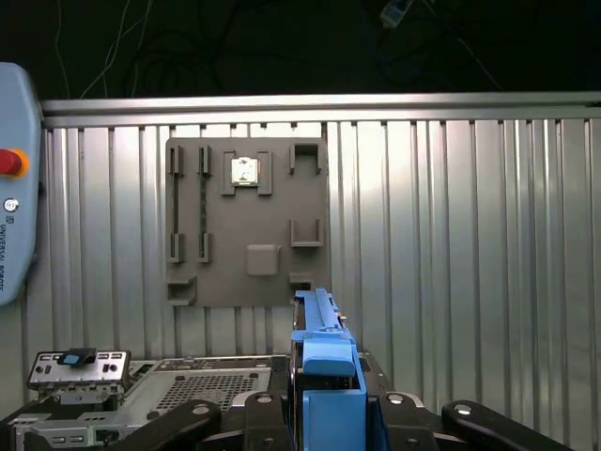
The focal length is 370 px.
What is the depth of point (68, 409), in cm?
34.4
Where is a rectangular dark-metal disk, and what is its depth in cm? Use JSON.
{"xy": [298, 381], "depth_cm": 12.7}
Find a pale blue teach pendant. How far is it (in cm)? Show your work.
Position in the image: (10, 188)
Endpoints: (20, 68), (20, 290)
Span in pixels = 290 - 68 = 222 px
Physical span ≈ 27.2 cm
Depth = focal length · physical span / span in pixels = 370 · 27.2 / 222 = 45.3 cm
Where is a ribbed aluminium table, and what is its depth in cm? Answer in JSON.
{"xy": [470, 234], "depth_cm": 49.8}
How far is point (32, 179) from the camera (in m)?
0.447
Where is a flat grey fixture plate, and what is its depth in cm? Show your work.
Position in the image: (248, 220)
Endpoints: (247, 138), (247, 306)
Span in pixels = 306 - 138 = 168 px
Physical span ≈ 21.7 cm
Depth = focal length · physical span / span in pixels = 370 · 21.7 / 168 = 47.8 cm
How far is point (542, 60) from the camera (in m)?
1.360
